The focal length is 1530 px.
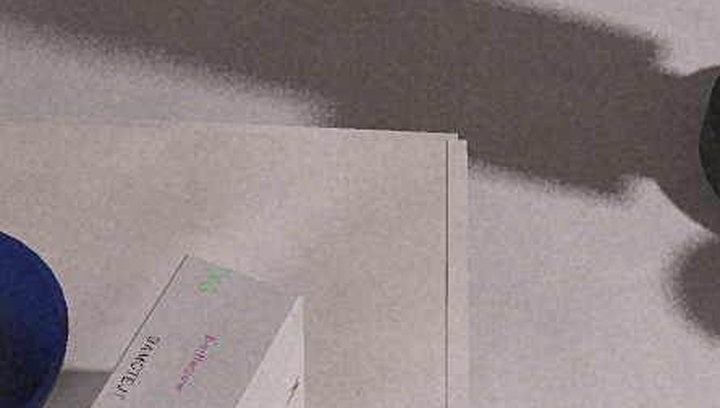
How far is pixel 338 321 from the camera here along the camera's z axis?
1.654 feet

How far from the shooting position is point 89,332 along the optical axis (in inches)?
19.66

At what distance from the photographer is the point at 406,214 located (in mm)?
534

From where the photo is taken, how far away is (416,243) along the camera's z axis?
1.725 feet

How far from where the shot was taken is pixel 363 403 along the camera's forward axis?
19.05 inches

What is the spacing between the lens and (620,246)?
0.751m

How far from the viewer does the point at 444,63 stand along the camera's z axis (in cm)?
83.0

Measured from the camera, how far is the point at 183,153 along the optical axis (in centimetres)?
55.0

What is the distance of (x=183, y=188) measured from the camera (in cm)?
53.9
